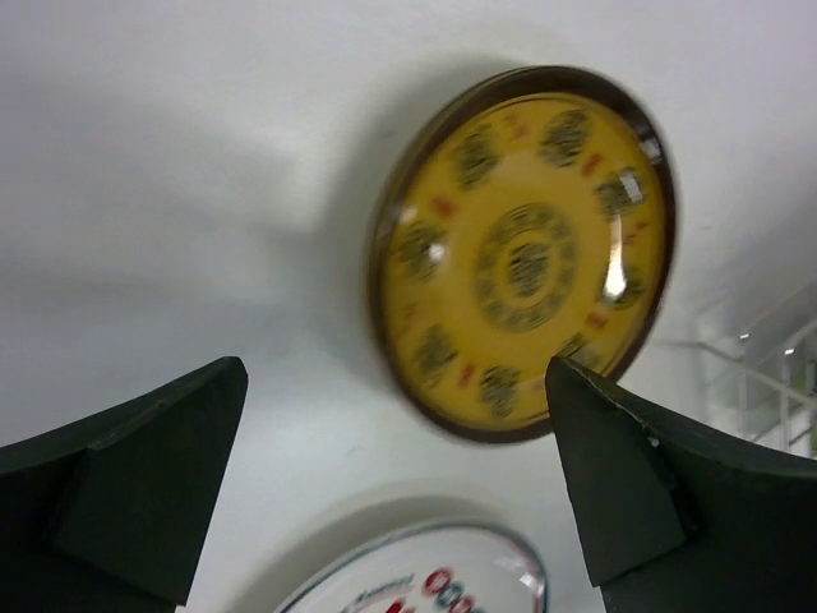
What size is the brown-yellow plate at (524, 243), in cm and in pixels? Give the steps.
True size ≈ 14.6 cm
Edges: (474, 439), (567, 68)
Size in pixels = √((567 − 474)² + (439 − 68)²) = 382 px
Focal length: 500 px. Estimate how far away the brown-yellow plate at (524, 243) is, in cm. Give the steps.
Distance from the camera = focal length × true size ÷ size in pixels = 500 × 14.6 ÷ 382 = 19.1 cm
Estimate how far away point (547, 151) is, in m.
0.19
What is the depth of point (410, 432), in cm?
22.4
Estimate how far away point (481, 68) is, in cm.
18.7
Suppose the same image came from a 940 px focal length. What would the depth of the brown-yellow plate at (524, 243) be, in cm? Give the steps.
Distance from the camera = focal length × true size ÷ size in pixels = 940 × 14.6 ÷ 382 = 35.9 cm
